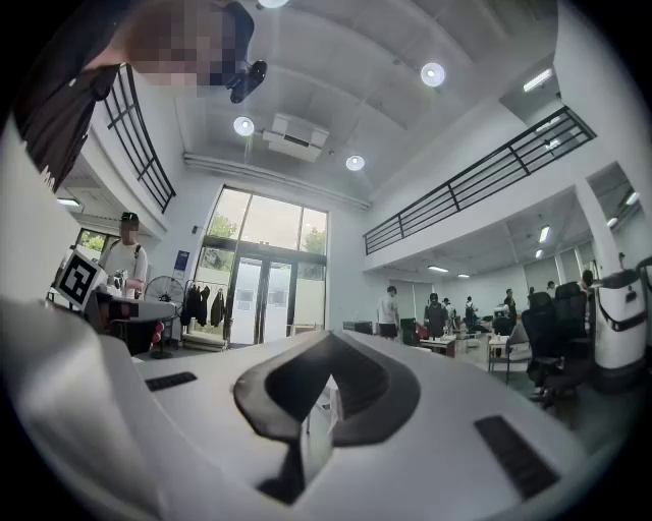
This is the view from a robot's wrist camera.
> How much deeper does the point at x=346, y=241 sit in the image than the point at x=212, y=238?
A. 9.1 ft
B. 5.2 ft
B
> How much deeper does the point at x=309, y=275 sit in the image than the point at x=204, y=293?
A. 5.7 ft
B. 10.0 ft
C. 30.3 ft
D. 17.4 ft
A
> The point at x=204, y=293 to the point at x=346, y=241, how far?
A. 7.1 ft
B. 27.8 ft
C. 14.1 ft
C
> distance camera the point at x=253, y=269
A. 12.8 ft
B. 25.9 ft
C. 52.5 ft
A
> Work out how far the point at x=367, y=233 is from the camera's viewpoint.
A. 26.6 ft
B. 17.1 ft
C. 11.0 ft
B
